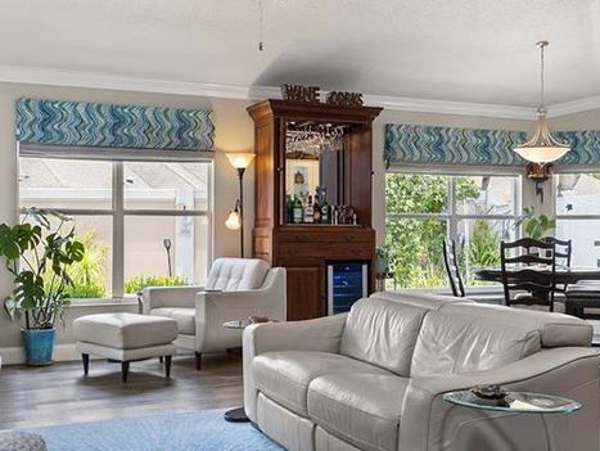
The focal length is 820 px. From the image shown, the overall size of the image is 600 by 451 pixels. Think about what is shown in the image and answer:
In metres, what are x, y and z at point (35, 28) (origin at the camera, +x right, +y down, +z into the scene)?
(-2.03, -1.51, 6.29)

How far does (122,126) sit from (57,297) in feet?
5.14

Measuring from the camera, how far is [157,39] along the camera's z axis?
21.8 ft

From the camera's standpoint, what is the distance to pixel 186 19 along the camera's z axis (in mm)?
6426

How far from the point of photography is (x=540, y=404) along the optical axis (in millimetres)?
2713

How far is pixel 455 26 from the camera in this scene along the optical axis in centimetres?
699

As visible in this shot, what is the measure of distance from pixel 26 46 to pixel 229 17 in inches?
64.4

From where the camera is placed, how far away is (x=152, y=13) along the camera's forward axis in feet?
20.6

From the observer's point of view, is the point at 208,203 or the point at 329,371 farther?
the point at 208,203

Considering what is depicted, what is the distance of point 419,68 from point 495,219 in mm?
2213

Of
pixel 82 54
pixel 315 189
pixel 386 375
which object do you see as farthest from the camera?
pixel 315 189

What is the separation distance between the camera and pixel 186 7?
6.26 metres

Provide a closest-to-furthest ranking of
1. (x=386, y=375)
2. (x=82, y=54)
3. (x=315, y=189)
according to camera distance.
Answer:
(x=386, y=375), (x=82, y=54), (x=315, y=189)

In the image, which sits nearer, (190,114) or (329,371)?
(329,371)

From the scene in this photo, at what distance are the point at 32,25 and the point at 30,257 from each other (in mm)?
1981

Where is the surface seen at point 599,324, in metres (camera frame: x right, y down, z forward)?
(2.50, 0.82, 6.80)

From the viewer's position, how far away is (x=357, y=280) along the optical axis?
7.75m

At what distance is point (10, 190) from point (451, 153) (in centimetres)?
443

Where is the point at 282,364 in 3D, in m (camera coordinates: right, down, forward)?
(-0.09, 0.71, 4.19)

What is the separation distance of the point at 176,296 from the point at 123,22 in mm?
2343

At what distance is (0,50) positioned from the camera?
21.5 ft

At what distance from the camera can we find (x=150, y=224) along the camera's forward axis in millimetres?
7511

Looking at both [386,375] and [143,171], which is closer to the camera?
[386,375]
